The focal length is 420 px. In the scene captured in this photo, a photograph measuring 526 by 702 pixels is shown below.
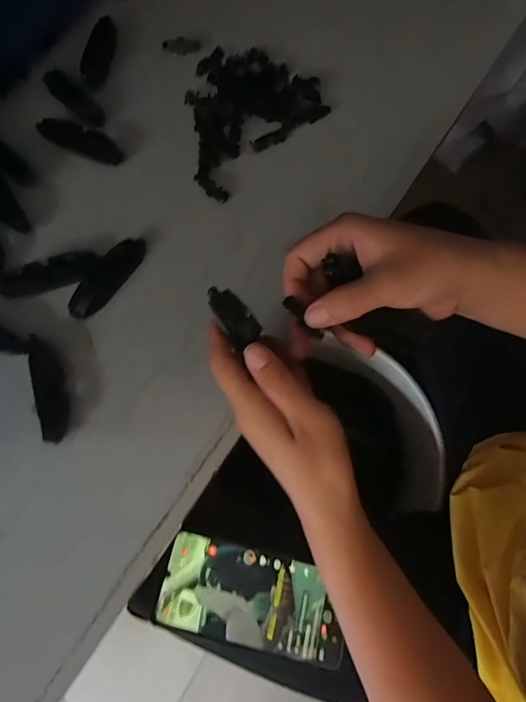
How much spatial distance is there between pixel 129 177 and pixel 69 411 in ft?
0.68

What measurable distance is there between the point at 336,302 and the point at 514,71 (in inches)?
34.97

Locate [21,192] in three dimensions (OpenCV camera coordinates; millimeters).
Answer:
(-205, -135, 358)

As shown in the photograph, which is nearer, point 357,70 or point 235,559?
point 235,559

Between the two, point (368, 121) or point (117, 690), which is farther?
point (117, 690)

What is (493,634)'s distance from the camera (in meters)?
0.33

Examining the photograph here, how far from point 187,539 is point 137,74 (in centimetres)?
44.4

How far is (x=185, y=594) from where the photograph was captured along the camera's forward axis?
0.36m

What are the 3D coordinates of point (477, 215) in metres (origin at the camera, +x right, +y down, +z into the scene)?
(0.549, -0.346, 1.078)

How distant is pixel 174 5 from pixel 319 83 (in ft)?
0.64

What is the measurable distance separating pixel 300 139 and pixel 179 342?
0.720 feet

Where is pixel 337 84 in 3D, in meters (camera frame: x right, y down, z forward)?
(0.072, -0.261, 0.412)

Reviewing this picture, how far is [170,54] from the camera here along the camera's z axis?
1.365 feet

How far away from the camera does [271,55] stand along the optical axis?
410 mm

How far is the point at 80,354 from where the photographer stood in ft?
1.04

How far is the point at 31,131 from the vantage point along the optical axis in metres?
0.38

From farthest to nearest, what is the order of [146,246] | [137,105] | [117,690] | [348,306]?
[117,690] > [137,105] > [146,246] > [348,306]

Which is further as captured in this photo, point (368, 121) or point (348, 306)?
point (368, 121)

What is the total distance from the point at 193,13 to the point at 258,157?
0.21 metres

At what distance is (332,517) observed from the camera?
23.2 centimetres

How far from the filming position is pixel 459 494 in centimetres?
41.3

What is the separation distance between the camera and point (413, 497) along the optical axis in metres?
0.47

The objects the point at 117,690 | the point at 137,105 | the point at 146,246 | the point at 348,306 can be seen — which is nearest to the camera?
the point at 348,306
